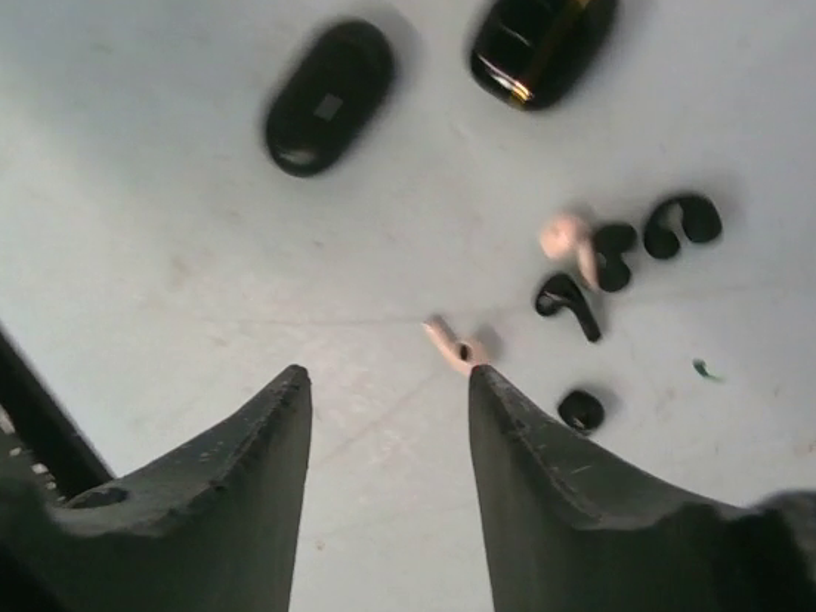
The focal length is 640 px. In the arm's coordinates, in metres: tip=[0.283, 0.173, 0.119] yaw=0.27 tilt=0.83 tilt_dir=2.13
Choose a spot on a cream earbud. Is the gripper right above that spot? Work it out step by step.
Cream earbud: at (469, 351)
Spot straight below the gripper: (476, 316)
Error right in the image ~ -0.003 m
Error up in the image ~ -0.014 m
Image right, in the arm's axes = (cos(yaw), sin(yaw)) = (cos(0.27), sin(0.27)) = (0.964, 0.267)
Image up, in the arm's axes = (-sin(yaw), cos(yaw)) = (-0.267, 0.964)
Move = error right * image right + error up * image up = -0.003 * (0.964, 0.267) + (-0.014) * (-0.267, 0.964) = (0.001, -0.014) m
New position = tip + move = (0.283, 0.173) + (0.001, -0.014) = (0.284, 0.159) m
Distance to move = sqrt(0.001**2 + (-0.014)**2) = 0.014 m
Lined up (within 0.02 m)? 0.014 < 0.02, so yes
